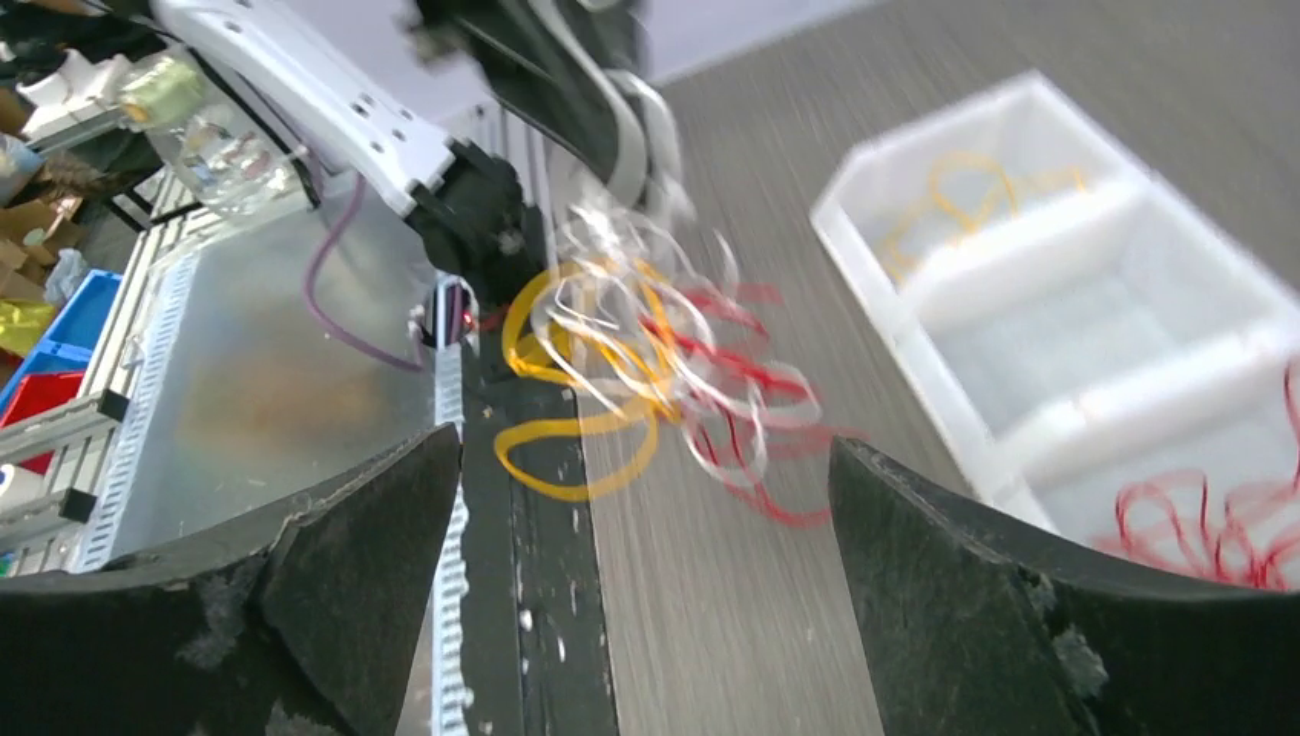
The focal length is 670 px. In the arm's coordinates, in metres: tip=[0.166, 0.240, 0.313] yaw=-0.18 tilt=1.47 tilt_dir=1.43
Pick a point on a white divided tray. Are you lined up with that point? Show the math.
White divided tray: at (1090, 328)
Where the gripper would land if it went straight down: (794, 667)
Offset right in the picture ≈ 0.220 m
Offset up in the picture ≈ 0.200 m
Picture right, in the arm's axes = (cos(yaw), sin(yaw)) = (cos(-0.18), sin(-0.18)) = (0.984, -0.179)
Picture up, in the arm's axes = (-sin(yaw), cos(yaw)) = (0.179, 0.984)
Move = offset right · picture right + offset up · picture up = 0.220 · (0.984, -0.179) + 0.200 · (0.179, 0.984) = (0.252, 0.157) m
Target = tip + move = (0.166, 0.240) + (0.252, 0.157) = (0.418, 0.397) m
Distance to move = √(0.252² + 0.157²) = 0.297 m
Lined up (within 0.02 m)? 0.297 ≥ 0.02, so no
